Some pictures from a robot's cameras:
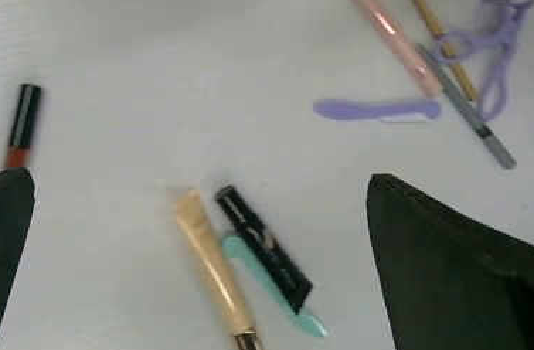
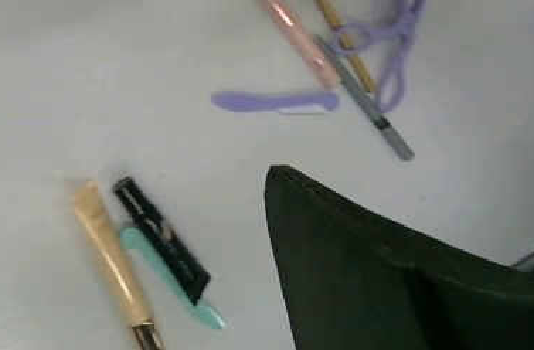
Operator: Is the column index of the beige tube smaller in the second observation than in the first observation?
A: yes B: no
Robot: A: yes
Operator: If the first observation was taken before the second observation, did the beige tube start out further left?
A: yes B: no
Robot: B: no
